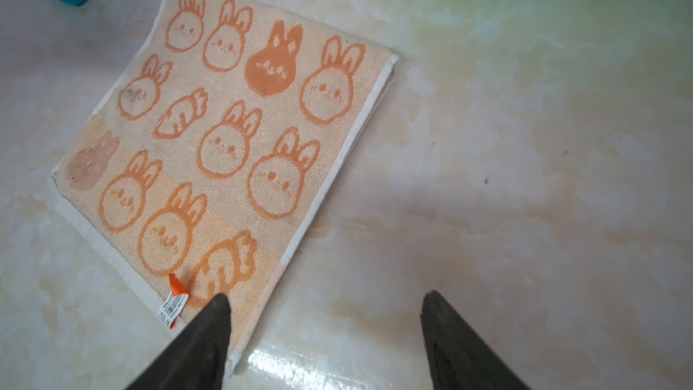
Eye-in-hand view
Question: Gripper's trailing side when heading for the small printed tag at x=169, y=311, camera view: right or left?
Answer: Right

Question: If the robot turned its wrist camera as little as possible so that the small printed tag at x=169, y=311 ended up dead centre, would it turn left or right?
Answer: Left

